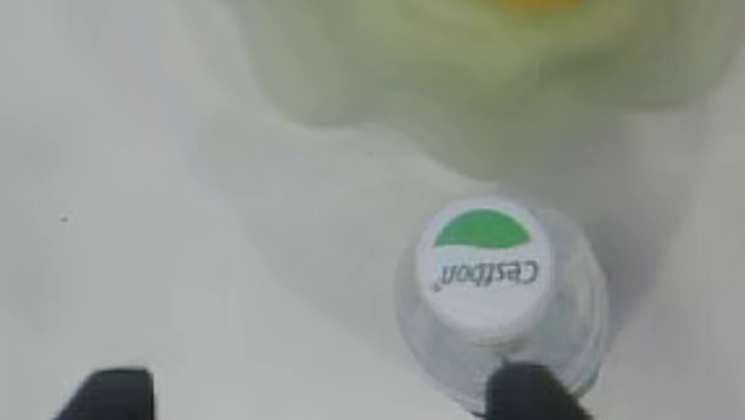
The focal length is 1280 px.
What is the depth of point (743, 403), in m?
0.44
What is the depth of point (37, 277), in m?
0.50
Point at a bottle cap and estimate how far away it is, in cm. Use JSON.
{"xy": [483, 254], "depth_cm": 29.0}
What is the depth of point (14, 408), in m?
0.49
